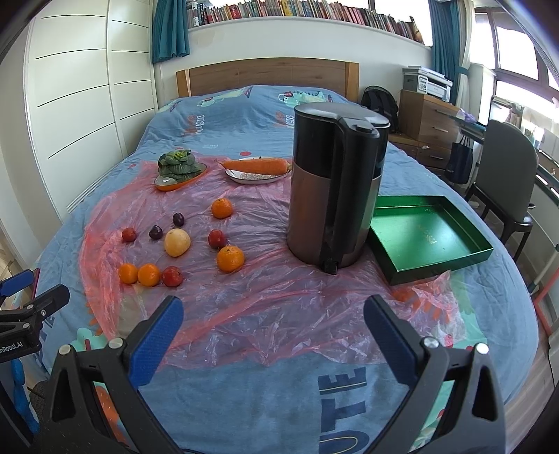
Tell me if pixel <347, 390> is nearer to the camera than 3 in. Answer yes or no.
no
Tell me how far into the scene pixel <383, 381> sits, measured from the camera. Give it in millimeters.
185 mm
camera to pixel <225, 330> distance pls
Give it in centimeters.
25.0 cm
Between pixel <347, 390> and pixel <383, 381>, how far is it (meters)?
0.047 m
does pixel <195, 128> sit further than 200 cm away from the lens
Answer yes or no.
no
